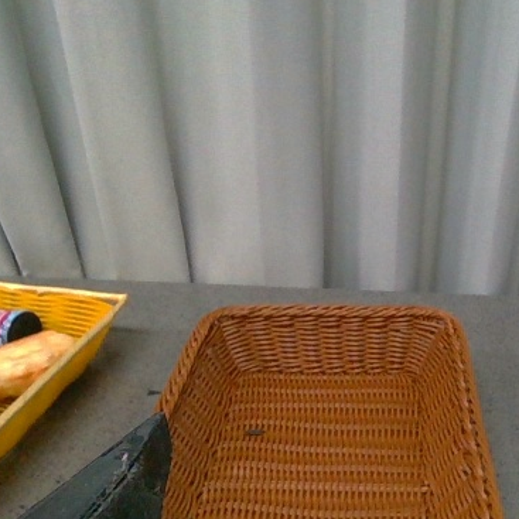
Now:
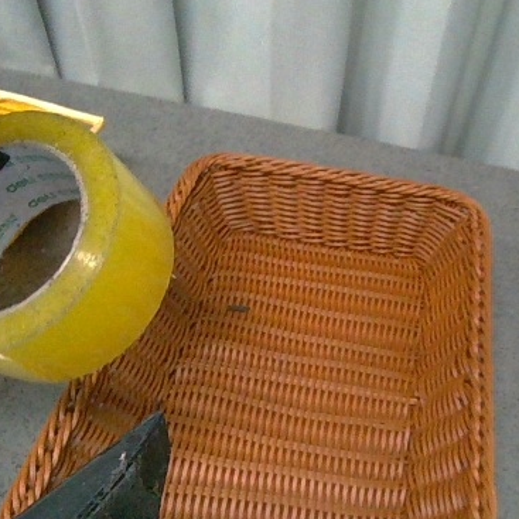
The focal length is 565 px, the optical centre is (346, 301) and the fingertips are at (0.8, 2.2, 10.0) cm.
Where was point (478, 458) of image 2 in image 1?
[488, 513]
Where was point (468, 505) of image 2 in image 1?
out of view
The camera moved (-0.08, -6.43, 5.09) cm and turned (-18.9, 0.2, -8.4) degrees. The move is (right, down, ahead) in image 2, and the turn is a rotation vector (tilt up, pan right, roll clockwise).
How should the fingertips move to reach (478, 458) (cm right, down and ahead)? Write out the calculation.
Match in image 1: (488, 513)
Lens distortion: small
Corrected for the turn = (488, 513) rotated by (18.9, -0.2, 8.4) degrees = (459, 335)
Disparity in y = 335 − 458 = -123 px
Pixels from centre = 335 − 301 = 34 px
Depth = (focal length × move down − pixels from centre × move ahead) ÷ disparity = (565 × (-6.43) − 34 × 5.09) ÷ (-123) = (-3632.95 − 173.06) ÷ (-123) = -3806.01 ÷ (-123) = 30.9 cm
Right of the camera = (x − centre x) × depth ÷ focal length = (478 − 346) × 30.9 ÷ 565 = 7.2 cm
Down from the camera = (y − centre y) × depth ÷ focal length = (458 − 301) × 30.9 ÷ 565 = 8.6 cm
Offset = (right, down, depth) − fingertips = (7.2, 8.6, 30.9) − (0.8, 2.2, 10.0) = (6.4, 6.4, 20.9) cm
If I closed now, would that point be between the fingertips? no
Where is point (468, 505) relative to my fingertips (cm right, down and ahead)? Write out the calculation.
Match in image 1: out of view, so can't triangulate
Depth ≈ 29.8 cm
Right of the camera ≈ 6.5 cm
Down from the camera ≈ 10.9 cm
Offset = (right, down, depth) − fingertips = (6.5, 10.9, 29.8) − (0.8, 2.2, 10.0) = (5.7, 8.7, 19.8) cm
If I closed now, would that point be between the fingertips? no
